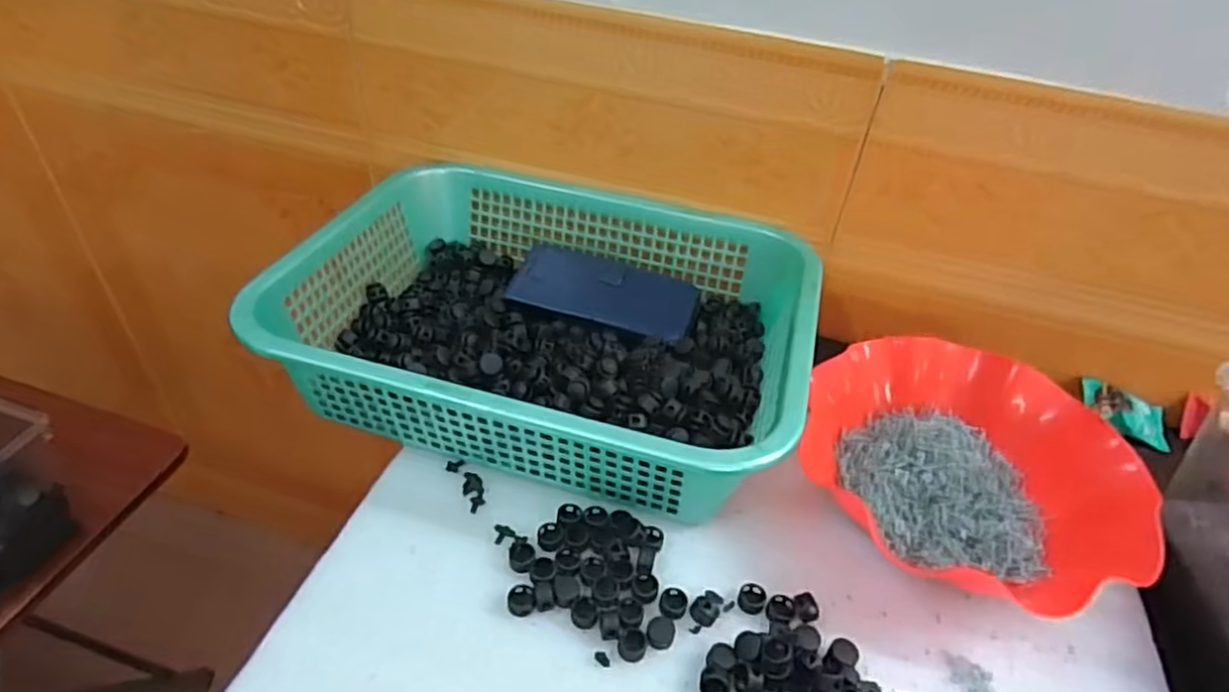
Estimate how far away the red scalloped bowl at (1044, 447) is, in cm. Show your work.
Opposite edges: (807, 413), (1164, 535)
True size ≈ 26.9 cm
Size in pixels = √((1164 − 807)² + (535 − 413)²) = 377 px
Focal length ≈ 710 px
Distance = focal length × true size / size in pixels = 710 × 26.9 / 377 = 50.7 cm
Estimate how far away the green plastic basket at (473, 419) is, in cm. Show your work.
Opposite edges: (238, 293), (797, 446)
True size ≈ 45.8 cm
Size in pixels = √((797 − 238)² + (446 − 293)²) = 580 px
Distance = focal length × true size / size in pixels = 710 × 45.8 / 580 = 56.1 cm
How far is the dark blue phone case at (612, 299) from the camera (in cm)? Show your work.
Opposite edges: (519, 268), (695, 315)
True size ≈ 15.7 cm
Size in pixels = √((695 − 519)² + (315 − 268)²) = 182 px
Distance = focal length × true size / size in pixels = 710 × 15.7 / 182 = 61.2 cm
